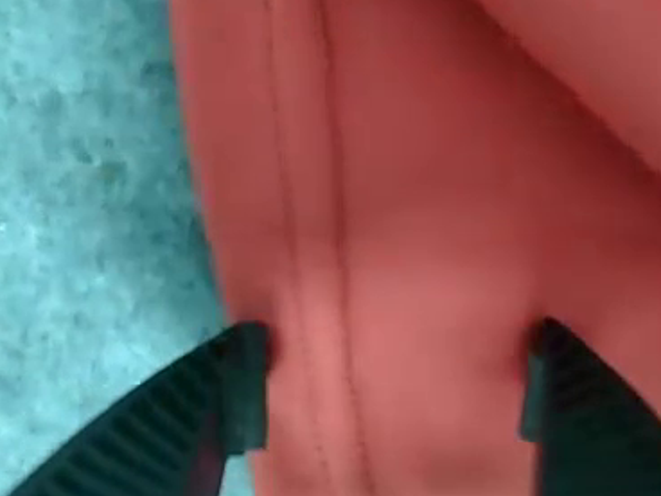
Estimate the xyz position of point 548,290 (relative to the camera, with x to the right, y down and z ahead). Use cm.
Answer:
(3.2, 0.6, 11.9)

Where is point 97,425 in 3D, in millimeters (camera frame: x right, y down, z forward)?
(-29, 22, 101)

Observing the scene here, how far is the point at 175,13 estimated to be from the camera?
0.094 meters

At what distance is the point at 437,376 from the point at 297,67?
0.173ft

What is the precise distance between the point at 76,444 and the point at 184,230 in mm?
30

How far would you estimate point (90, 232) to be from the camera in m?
0.109

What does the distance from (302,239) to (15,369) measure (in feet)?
0.155

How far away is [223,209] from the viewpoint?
0.108 meters

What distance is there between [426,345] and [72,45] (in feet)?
0.213

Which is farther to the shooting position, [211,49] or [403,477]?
[403,477]

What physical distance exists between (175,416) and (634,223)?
0.224 ft

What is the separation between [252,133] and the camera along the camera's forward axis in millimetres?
102

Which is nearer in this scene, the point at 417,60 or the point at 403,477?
the point at 417,60

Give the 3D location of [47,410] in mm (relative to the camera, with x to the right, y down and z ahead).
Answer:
(-43, 24, 123)

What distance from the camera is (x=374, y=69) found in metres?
0.102

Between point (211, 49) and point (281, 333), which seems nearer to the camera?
point (211, 49)

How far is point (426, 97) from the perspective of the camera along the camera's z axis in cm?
10.5

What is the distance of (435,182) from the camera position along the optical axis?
0.111 meters

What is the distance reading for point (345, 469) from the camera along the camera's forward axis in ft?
0.413

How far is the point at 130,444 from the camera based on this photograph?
0.099m
